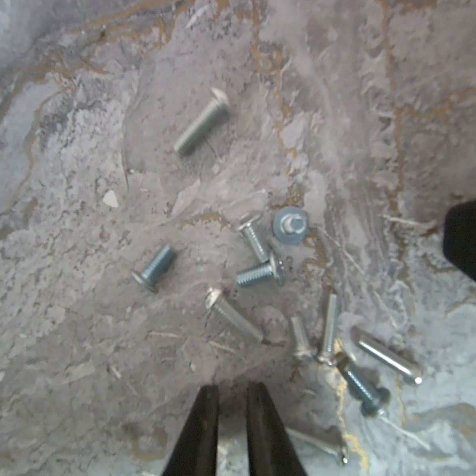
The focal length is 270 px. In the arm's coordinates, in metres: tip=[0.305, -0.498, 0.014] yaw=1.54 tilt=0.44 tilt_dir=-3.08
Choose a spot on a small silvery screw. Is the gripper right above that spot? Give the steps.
Small silvery screw: at (147, 278)
Where the gripper would land: (233, 393)
Gap right in the image ~ -0.029 m
Gap up in the image ~ 0.039 m
Image right, in the arm's axes = (cos(yaw), sin(yaw)) = (cos(1.54), sin(1.54)) = (0.031, 1.000)
Image up, in the arm's axes = (-sin(yaw), cos(yaw)) = (-1.000, 0.031)
Move = gap right * image right + gap up * image up = -0.029 * (0.031, 1.000) + 0.039 * (-1.000, 0.031) = (-0.040, -0.028) m
New position = tip + move = (0.305, -0.498) + (-0.040, -0.028) = (0.265, -0.526) m
Length of the move = sqrt((-0.040)**2 + (-0.028)**2) = 0.049 m
Lined up (within 0.02 m)? 0.049 >= 0.02, so no
